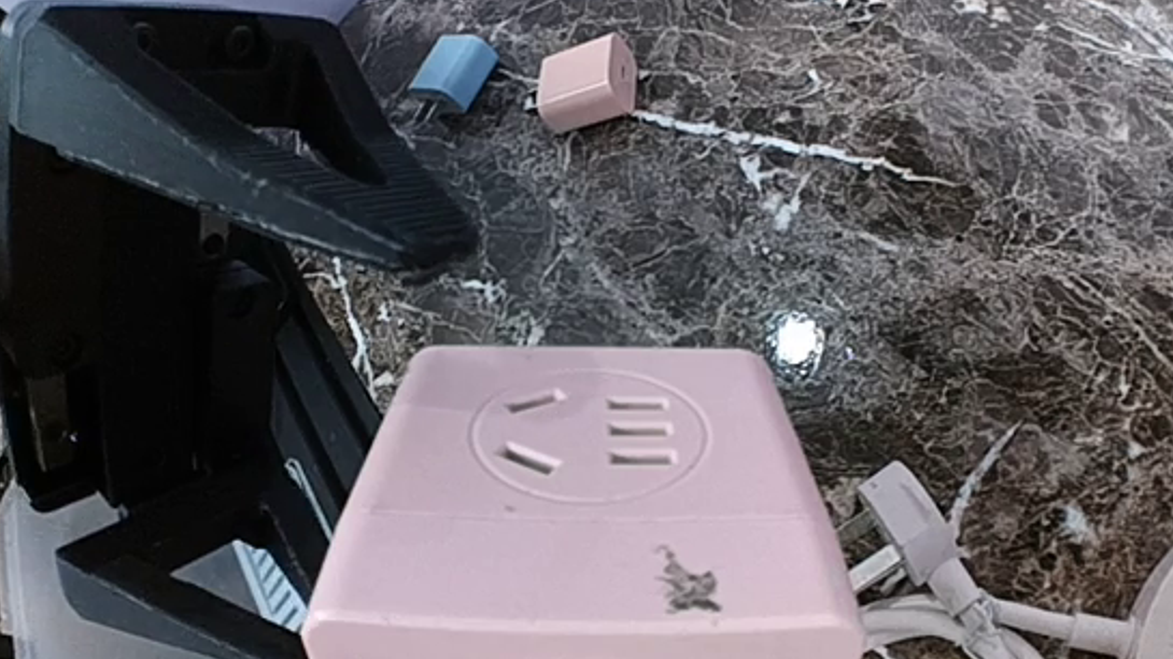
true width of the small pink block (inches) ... 2.1
